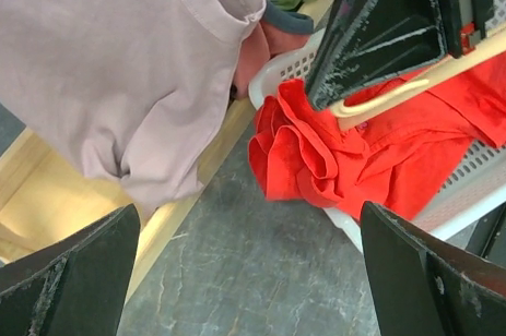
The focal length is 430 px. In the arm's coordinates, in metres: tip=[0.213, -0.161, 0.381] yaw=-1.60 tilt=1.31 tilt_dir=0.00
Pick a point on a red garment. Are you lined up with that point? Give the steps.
Red garment: pixel (393, 162)
Where the gripper would land, going straight down: (294, 313)
Gap right in the picture ≈ 0.121 m
Gap up in the picture ≈ 0.155 m
Picture right, in the arm's axes = (cos(yaw), sin(yaw)) = (cos(-1.60), sin(-1.60)) = (-0.029, -1.000)
Picture up, in the arm's axes = (-sin(yaw), cos(yaw)) = (1.000, -0.029)
Move = gap right · picture right + gap up · picture up = 0.121 · (-0.029, -1.000) + 0.155 · (1.000, -0.029) = (0.151, -0.125) m
New position = tip + move = (0.213, -0.161) + (0.151, -0.125) = (0.364, -0.286) m
Distance to move = √(0.151² + (-0.125)²) = 0.196 m
Lined up (within 0.02 m)? 0.196 ≥ 0.02, so no
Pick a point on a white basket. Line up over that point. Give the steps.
White basket: pixel (457, 207)
Where the gripper would land, going straight down: (294, 313)
Gap right in the picture ≈ 0.173 m
Gap up in the picture ≈ 0.093 m
Picture right, in the arm's axes = (cos(yaw), sin(yaw)) = (cos(-1.60), sin(-1.60)) = (-0.029, -1.000)
Picture up, in the arm's axes = (-sin(yaw), cos(yaw)) = (1.000, -0.029)
Move = gap right · picture right + gap up · picture up = 0.173 · (-0.029, -1.000) + 0.093 · (1.000, -0.029) = (0.088, -0.176) m
New position = tip + move = (0.213, -0.161) + (0.088, -0.176) = (0.301, -0.337) m
Distance to move = √(0.088² + (-0.176)²) = 0.197 m
Lined up to begin with (within 0.02 m)? 0.197 ≥ 0.02, so no
